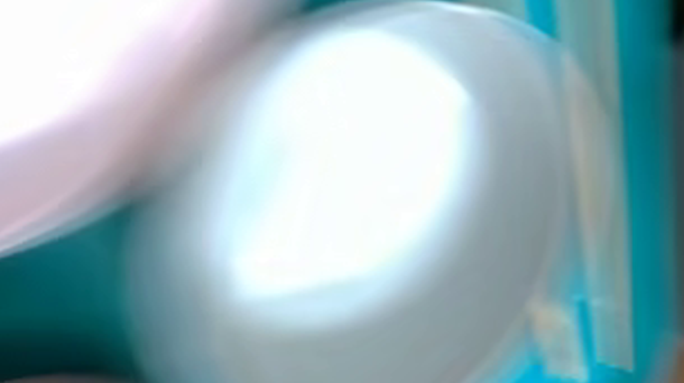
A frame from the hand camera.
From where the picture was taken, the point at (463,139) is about 23.3cm away.
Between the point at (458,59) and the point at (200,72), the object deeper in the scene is the point at (458,59).
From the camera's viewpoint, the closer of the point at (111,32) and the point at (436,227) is the point at (111,32).
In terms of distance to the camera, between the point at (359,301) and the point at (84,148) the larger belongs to the point at (359,301).
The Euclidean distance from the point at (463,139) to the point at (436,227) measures 3.1cm.
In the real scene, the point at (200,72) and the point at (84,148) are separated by 3.1cm, point to point.
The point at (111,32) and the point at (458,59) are 9.6cm apart.
